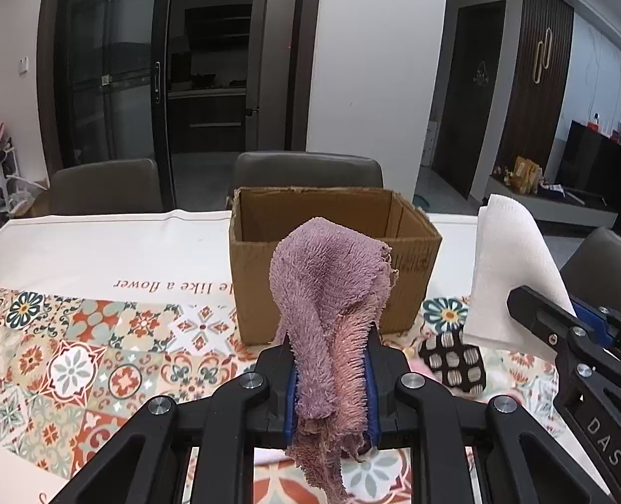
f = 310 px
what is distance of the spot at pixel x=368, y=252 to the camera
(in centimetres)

It's 12.1 cm away.

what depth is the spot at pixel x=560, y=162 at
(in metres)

Maybe 2.153 m.

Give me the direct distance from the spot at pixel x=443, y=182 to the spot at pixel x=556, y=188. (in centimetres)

That's roughly 131.3 cm.

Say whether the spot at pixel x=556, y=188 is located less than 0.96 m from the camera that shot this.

nope

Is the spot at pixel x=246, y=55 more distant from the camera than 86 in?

yep

